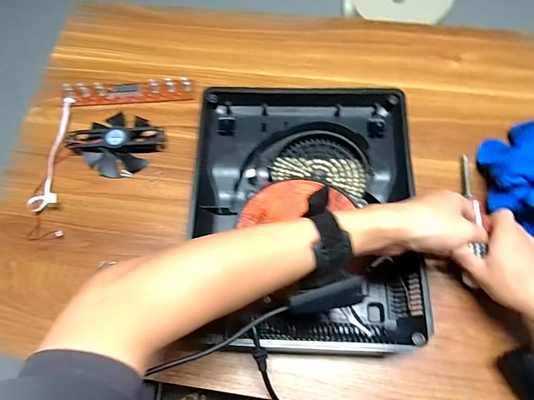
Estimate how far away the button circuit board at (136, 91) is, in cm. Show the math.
Edge pixels: (62, 97), (194, 88)
True span ≈ 20.1 cm
Span in pixels = √((194 - 62)² + (97 - 88)²) = 132 px
Focal length ≈ 380 px
Distance = focal length · true span / span in pixels = 380 · 20.1 / 132 = 57.9 cm
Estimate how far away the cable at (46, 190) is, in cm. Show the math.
Edge pixels: (74, 99), (33, 214)
True span ≈ 17.3 cm
Span in pixels = √((74 - 33)² + (214 - 99)²) = 122 px
Distance = focal length · true span / span in pixels = 380 · 17.3 / 122 = 53.9 cm
